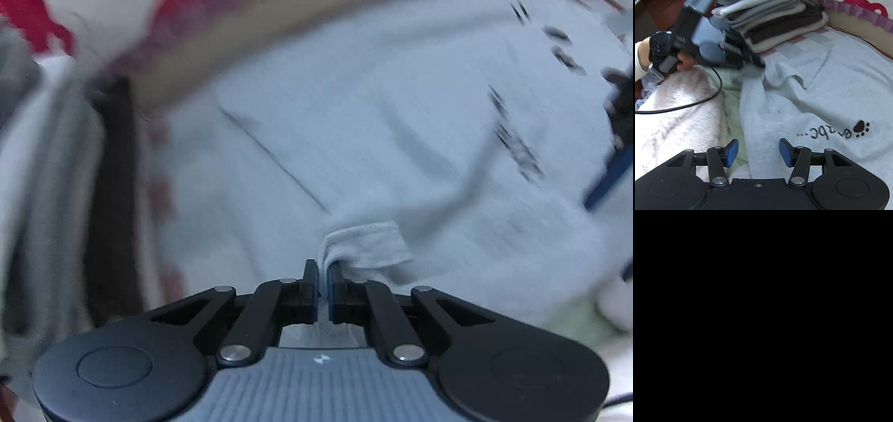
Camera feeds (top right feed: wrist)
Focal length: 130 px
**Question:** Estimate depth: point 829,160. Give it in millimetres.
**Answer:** ~72 millimetres

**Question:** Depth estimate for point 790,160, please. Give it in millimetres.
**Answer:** ~93 millimetres

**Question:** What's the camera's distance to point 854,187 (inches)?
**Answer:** ~1.7 inches

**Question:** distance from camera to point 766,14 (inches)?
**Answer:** ~13.4 inches

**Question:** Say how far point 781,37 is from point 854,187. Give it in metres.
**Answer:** ~0.468 metres

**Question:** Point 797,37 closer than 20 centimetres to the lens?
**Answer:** No

